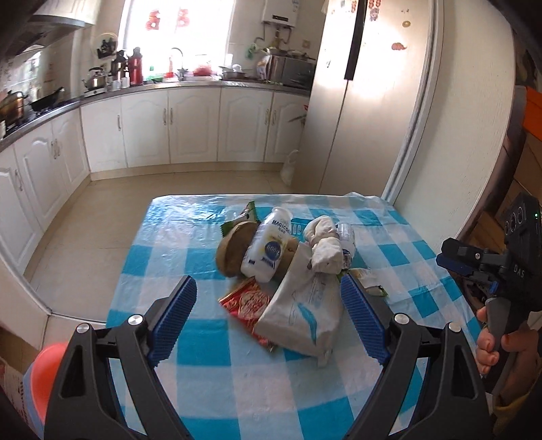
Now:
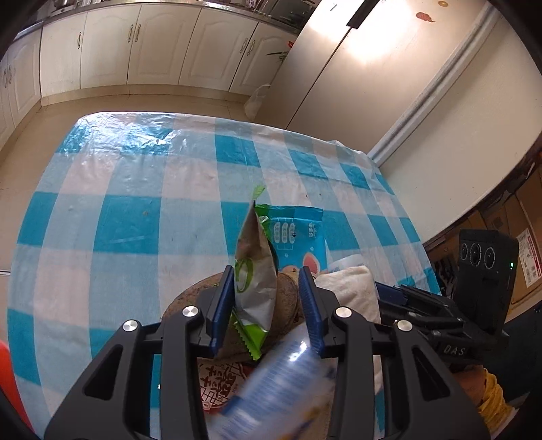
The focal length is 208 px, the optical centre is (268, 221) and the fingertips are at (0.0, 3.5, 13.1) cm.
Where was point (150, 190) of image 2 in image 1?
[217, 245]
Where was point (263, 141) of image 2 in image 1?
[290, 206]
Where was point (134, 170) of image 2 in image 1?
[204, 233]
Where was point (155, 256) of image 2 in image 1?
[224, 280]
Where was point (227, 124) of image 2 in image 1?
[261, 198]
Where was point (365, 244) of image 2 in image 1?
[374, 268]
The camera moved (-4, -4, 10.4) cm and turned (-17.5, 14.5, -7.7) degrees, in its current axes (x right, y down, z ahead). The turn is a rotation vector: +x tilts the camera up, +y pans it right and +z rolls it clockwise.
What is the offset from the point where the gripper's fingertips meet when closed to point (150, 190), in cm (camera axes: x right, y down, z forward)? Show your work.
Same point in image 1: (217, 245)
Lens distortion: too large to triangulate
Depth by eye ≈ 16.8 cm
Right of the camera ≈ -10.8 cm
Down from the camera ≈ -2.8 cm
From the fingertips = (right, down, depth) - fingertips = (-10.8, -2.8, 16.8) - (0.0, 3.5, 13.1) = (-10.8, -6.3, 3.7) cm
Is that point where the fingertips would close? no
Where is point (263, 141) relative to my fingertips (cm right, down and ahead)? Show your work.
Same point in image 1: (290, 206)
Lens distortion: small
Corrected for the turn = (290, 206) rotated by (17.5, -14.5, 7.7) degrees = (243, 138)
Shift in x = 243 - 263 = -20 px
Pixels from centre = 243 - 268 = -25 px
Depth = (focal length · move right - pixels from centre · move ahead) / shift = (208 · (-4) - (-25) · 10.4) / (-20) = (-832 - (-260)) / (-20) = -572 / (-20) = 28.6 cm
Right of the camera ≈ -0.7 cm
Down from the camera ≈ -11.5 cm
From the fingertips = (right, down, depth) - fingertips = (-0.7, -11.5, 28.6) - (0.0, 3.5, 13.1) = (-0.7, -15.0, 15.5) cm
Is that point where the fingertips would close? no
